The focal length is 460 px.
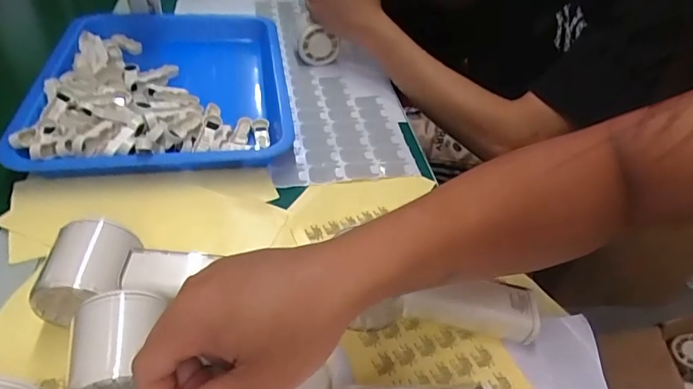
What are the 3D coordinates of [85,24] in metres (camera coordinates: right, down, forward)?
(-0.335, -0.219, 0.587)

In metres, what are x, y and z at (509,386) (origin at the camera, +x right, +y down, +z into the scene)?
(0.110, 0.131, 0.310)

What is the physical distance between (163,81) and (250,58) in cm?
17.8

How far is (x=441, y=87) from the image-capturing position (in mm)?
545

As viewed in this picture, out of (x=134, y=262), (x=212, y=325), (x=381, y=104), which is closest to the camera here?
(x=212, y=325)

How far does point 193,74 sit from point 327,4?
0.961ft

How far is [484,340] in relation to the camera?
0.331m

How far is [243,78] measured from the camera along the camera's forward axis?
2.428 ft

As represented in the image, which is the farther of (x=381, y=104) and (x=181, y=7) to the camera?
(x=181, y=7)

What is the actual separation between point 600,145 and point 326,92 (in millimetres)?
356

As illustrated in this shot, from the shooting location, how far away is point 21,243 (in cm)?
36.3

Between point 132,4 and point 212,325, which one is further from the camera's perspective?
point 132,4

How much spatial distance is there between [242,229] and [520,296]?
23.6 cm

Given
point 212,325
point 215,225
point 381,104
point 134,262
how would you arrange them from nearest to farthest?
point 212,325 → point 134,262 → point 215,225 → point 381,104

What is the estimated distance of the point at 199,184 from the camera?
1.391ft

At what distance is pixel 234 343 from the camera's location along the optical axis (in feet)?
0.723

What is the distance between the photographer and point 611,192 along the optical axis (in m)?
0.304

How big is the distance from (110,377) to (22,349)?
0.110 metres

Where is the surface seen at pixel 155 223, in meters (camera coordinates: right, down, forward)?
(-0.170, 0.026, 0.408)

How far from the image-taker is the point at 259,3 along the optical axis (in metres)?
0.770

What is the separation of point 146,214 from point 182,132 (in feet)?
0.290

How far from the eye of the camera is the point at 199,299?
22.8 cm

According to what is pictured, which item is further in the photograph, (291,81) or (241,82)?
(241,82)
